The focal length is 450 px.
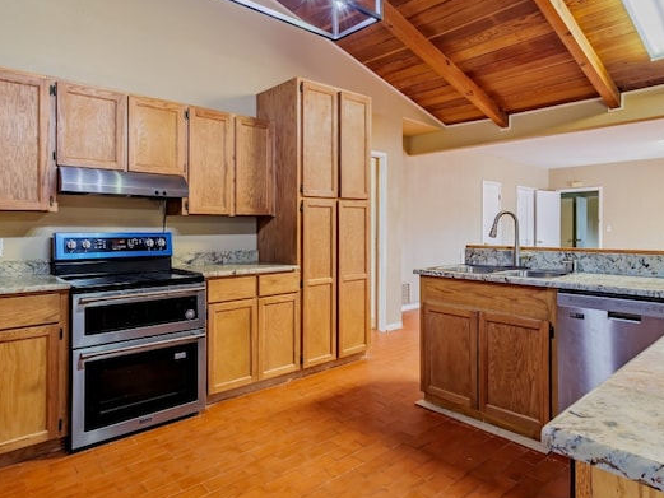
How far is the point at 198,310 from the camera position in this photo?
9.93 feet

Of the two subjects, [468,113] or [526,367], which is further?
[468,113]

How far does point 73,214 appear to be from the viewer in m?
3.11

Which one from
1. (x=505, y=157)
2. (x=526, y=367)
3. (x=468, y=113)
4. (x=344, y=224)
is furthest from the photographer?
(x=505, y=157)

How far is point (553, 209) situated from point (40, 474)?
29.9 ft

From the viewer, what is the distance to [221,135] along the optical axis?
137 inches

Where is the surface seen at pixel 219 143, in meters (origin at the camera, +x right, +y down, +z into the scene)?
(-0.87, -0.82, 3.47)

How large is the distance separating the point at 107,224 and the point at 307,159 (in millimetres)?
1568

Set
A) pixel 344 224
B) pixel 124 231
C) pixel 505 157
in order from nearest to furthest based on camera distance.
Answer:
1. pixel 124 231
2. pixel 344 224
3. pixel 505 157

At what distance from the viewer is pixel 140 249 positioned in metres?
3.26

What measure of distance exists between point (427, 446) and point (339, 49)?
3911 millimetres

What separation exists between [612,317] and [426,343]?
1169 mm

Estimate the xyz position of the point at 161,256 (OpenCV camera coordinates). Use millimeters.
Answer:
(-1276, 55, 3380)

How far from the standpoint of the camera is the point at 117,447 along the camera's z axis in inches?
103

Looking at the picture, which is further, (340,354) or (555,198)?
(555,198)

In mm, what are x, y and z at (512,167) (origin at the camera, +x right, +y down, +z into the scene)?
(3361, -1517, 8215)

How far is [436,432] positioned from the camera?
271 cm

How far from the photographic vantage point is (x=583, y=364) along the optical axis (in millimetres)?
2293

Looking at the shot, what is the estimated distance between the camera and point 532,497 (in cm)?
206

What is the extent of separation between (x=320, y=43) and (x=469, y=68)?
1.54m

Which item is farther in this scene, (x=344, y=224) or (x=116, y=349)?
(x=344, y=224)

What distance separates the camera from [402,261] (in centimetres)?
587

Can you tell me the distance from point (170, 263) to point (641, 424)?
3.22 metres
